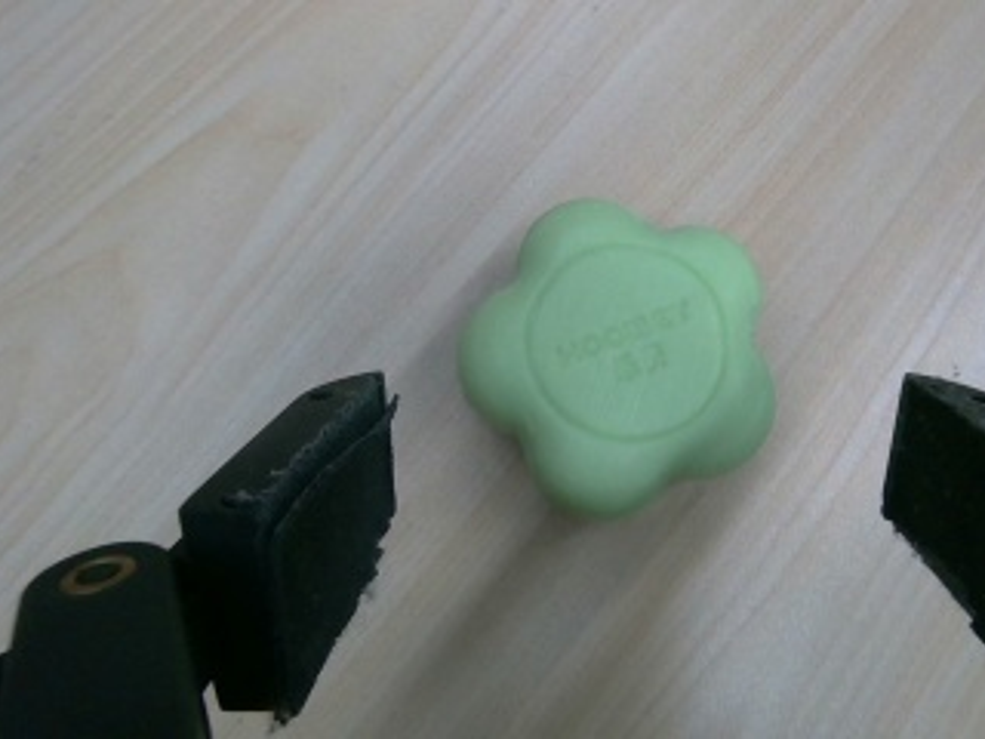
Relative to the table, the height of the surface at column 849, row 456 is 0.0 cm.
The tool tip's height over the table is 4.8 cm.
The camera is 16.0 cm above the table.
